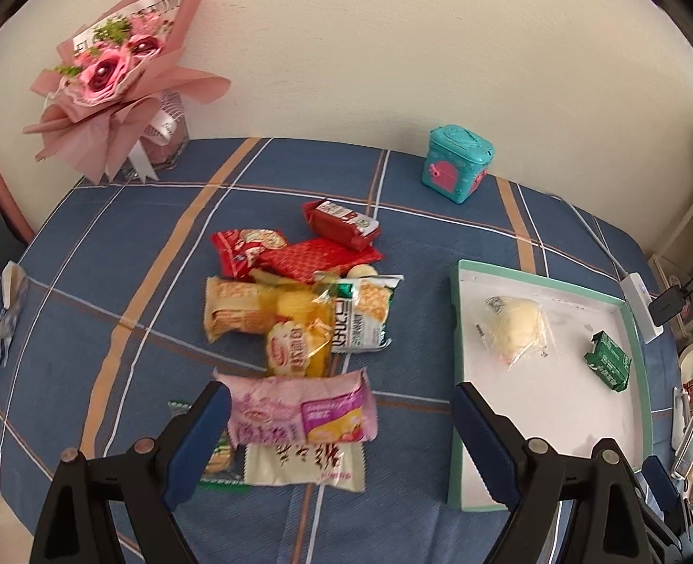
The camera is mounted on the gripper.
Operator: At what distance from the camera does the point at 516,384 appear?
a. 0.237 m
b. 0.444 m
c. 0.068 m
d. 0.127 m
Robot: a.
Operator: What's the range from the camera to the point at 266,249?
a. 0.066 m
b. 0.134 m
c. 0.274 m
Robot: c.
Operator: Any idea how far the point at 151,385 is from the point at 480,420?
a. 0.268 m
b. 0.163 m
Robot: a.
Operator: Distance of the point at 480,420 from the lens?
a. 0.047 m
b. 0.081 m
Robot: b.
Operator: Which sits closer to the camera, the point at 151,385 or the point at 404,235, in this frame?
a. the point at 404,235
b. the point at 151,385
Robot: b.
